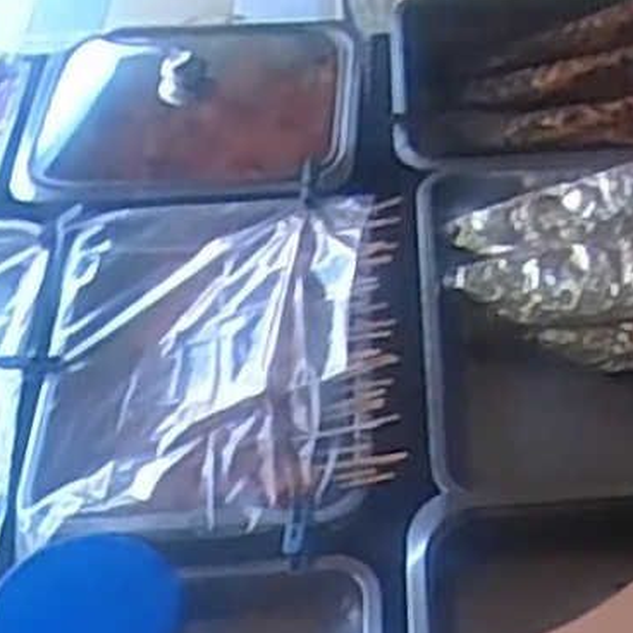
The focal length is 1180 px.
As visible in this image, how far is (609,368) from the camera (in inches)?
39.07

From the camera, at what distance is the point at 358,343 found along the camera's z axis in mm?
944

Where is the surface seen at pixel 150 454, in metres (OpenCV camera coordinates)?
(-0.129, 0.109, 0.928)

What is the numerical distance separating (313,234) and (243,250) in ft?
0.211

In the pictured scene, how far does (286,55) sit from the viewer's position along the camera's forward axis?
1308 mm

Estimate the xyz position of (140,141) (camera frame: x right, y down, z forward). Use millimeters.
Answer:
(-176, -175, 1222)

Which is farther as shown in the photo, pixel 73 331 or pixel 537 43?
pixel 537 43

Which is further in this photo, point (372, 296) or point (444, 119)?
point (444, 119)

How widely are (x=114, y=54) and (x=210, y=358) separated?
0.541 meters

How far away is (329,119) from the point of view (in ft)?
4.332

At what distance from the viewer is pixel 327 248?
102.7cm

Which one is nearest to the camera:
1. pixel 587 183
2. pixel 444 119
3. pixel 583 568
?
pixel 583 568

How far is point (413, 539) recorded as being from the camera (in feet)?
2.795

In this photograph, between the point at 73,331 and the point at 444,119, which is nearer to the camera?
the point at 73,331

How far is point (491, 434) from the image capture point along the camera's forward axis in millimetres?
1025

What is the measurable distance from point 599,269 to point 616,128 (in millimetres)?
274

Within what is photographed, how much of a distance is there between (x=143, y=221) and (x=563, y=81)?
485mm

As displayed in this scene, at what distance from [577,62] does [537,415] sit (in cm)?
45.8

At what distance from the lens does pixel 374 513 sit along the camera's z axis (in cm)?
86.4

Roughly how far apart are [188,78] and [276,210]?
19.4 cm

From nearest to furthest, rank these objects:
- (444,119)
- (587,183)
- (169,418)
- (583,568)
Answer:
(583,568) < (169,418) < (587,183) < (444,119)

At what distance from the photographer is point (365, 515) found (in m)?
0.864

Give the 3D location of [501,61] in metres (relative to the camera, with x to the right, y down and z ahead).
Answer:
(0.206, -0.284, 1.319)
